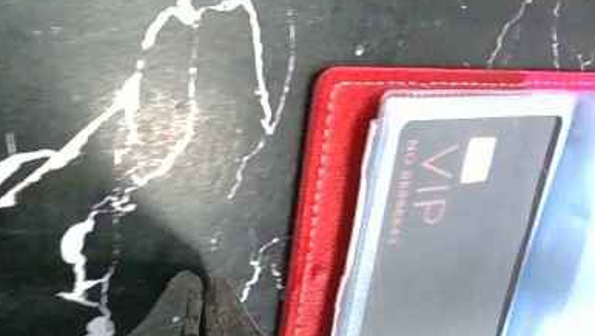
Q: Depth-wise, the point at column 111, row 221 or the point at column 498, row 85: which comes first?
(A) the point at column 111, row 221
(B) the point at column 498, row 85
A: A
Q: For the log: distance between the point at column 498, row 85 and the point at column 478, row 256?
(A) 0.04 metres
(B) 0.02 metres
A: A
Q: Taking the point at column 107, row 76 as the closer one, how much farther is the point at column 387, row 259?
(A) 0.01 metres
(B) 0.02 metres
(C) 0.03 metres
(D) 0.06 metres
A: C
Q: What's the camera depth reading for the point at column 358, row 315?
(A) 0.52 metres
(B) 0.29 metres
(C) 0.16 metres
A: C
